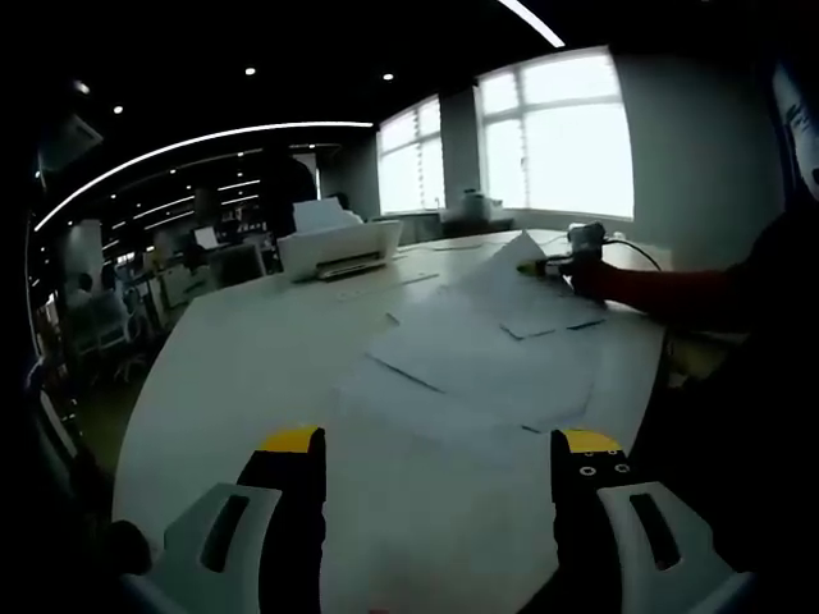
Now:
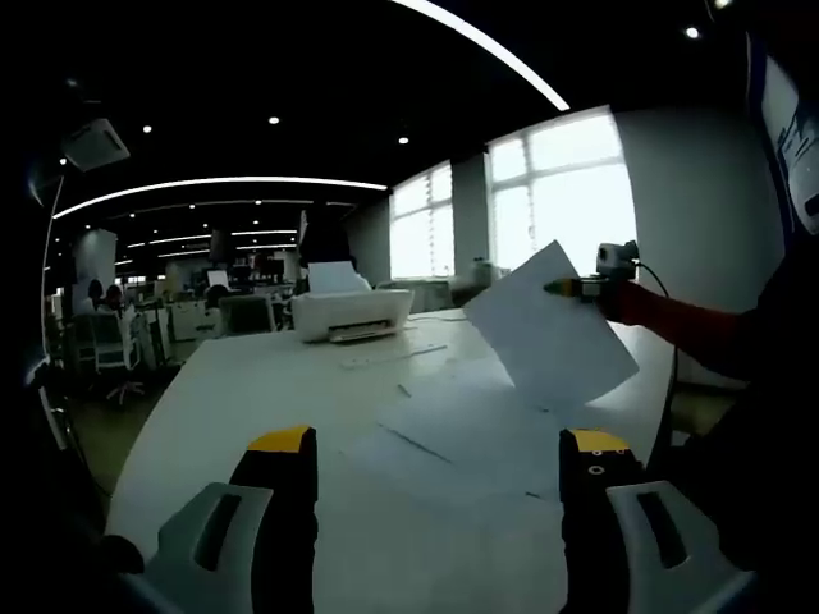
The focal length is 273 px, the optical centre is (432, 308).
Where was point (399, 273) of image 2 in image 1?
[389, 207]
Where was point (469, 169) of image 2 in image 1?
[458, 103]
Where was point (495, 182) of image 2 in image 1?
[486, 115]
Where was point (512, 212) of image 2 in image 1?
[504, 145]
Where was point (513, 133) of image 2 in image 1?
[505, 67]
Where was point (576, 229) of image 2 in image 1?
[570, 163]
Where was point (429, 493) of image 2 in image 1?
[420, 425]
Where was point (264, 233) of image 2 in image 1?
[249, 184]
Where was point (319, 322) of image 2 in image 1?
[308, 261]
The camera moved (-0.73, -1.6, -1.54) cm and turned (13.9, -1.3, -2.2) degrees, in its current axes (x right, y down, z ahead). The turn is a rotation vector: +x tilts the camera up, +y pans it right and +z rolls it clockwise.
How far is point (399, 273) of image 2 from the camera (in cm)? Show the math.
Same point in image 1: (389, 207)
Lens distortion: small
With the camera's turn undone = (389, 207) rotated by (-13.9, 1.3, 2.2) degrees = (400, 276)
Shift in y = 276 - 273 = 3 px, too small to triangulate
Depth by eye ≈ 447.6 cm
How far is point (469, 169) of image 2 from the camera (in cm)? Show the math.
Same point in image 1: (458, 103)
Lens distortion: too large to triangulate
Depth by eye ≈ 309.5 cm
